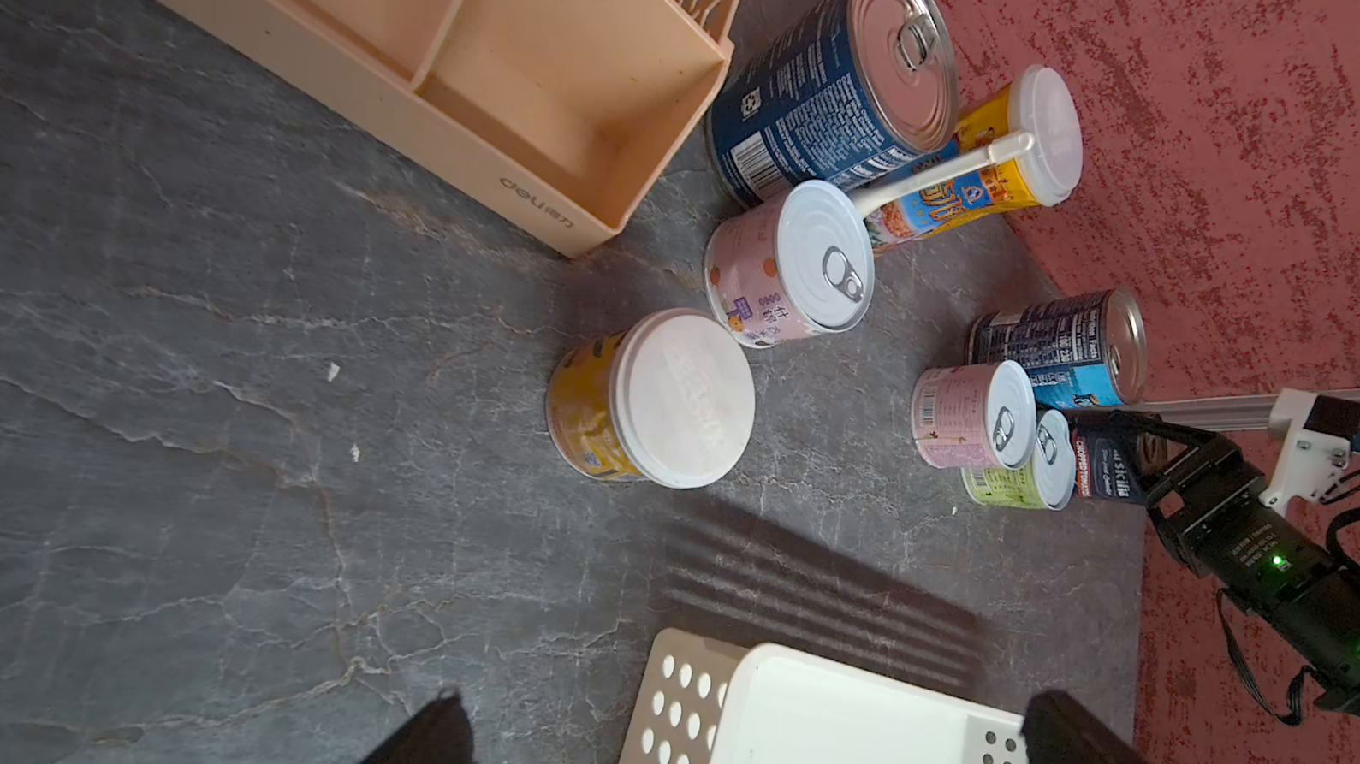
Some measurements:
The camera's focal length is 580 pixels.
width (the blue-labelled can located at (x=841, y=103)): 3.3 inches
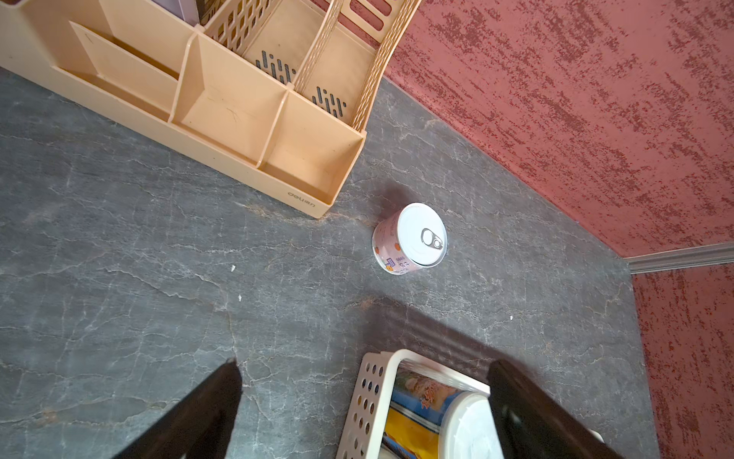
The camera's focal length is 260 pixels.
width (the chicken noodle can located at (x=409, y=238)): 3.7 inches
